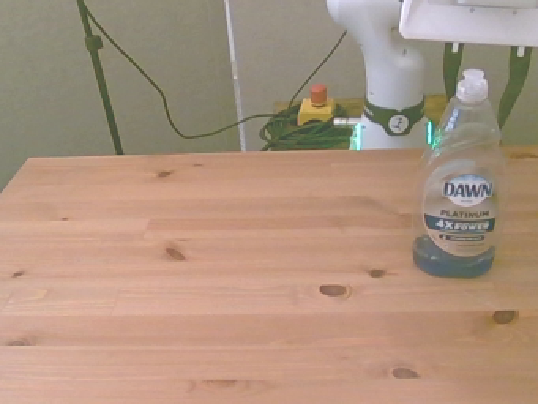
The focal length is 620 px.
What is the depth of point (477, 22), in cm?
67.5
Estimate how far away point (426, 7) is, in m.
0.681
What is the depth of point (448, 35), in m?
0.686
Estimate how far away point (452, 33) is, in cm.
68.5
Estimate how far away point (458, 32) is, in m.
0.682
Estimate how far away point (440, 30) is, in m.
0.686
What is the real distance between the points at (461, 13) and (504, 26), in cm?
4.8
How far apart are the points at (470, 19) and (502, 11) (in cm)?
3.3
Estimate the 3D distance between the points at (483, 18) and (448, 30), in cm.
3.8
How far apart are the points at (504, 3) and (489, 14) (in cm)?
1.8
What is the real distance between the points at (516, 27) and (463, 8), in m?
0.061
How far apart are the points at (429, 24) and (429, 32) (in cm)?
0.8
